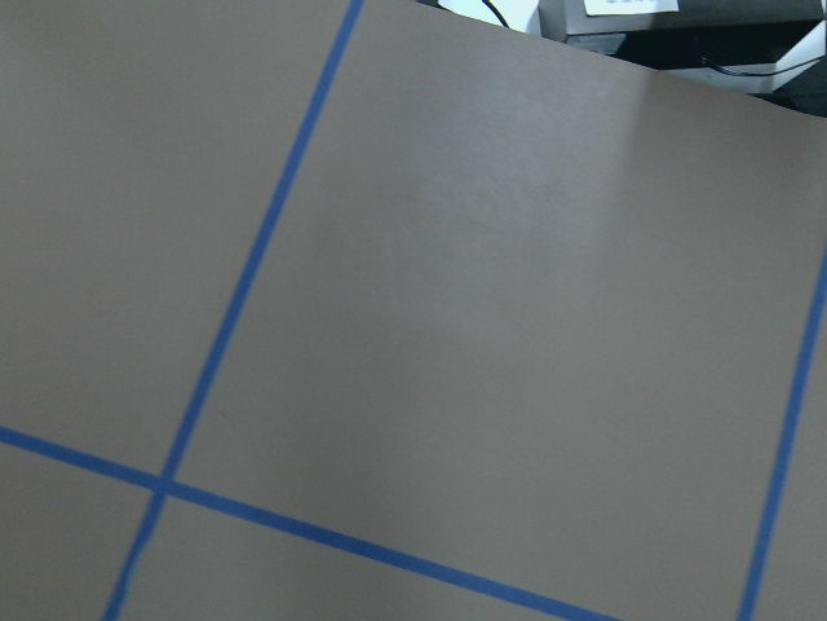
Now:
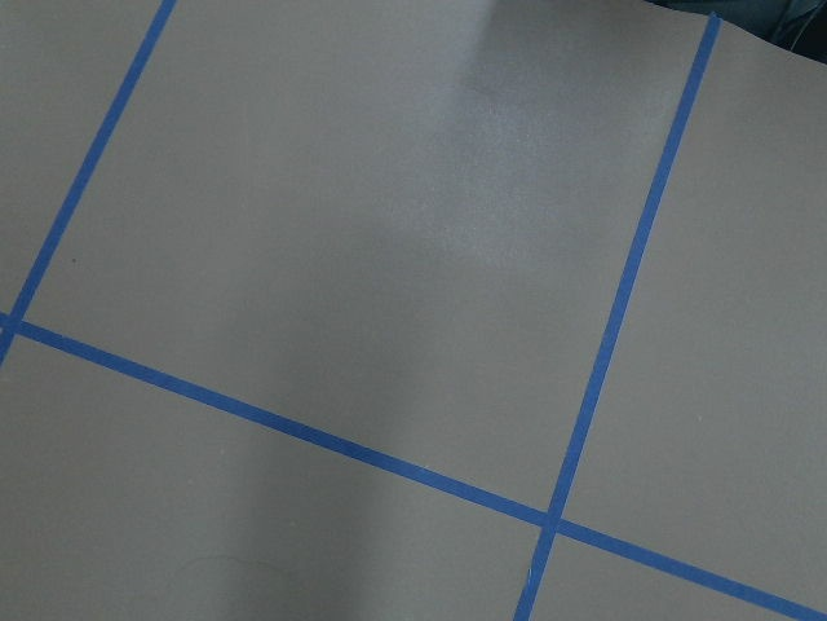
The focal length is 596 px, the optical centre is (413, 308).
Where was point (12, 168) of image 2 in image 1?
[152, 319]
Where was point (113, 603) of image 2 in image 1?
out of view
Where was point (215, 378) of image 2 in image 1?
[376, 534]
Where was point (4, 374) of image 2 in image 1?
[158, 540]
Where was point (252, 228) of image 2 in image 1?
[403, 371]
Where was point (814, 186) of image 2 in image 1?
out of view
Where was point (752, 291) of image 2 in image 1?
out of view
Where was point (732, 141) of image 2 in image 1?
out of view
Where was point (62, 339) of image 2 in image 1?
[216, 499]
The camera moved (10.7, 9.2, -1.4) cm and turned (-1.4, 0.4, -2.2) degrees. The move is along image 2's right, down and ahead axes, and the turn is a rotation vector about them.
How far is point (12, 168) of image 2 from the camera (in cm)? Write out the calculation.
In image 1: (152, 319)
Lens distortion: small
Corrected for the turn = (152, 319) rotated by (1.4, -0.4, 2.2) degrees = (147, 294)
Shift in x = 147 - 12 = 135 px
Pixels from centre = 147 - 413 = -266 px
Depth = (focal length · move right - pixels from centre · move ahead) / shift = (596 · 10.7 - (-266) · (-1.4)) / 135 = (6377.2 - 372.4) / 135 = 6004.8 / 135 = 44.5 cm
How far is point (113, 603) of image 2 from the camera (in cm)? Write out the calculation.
In image 1: out of view, so can't triangulate
Depth by eye ≈ 40.0 cm
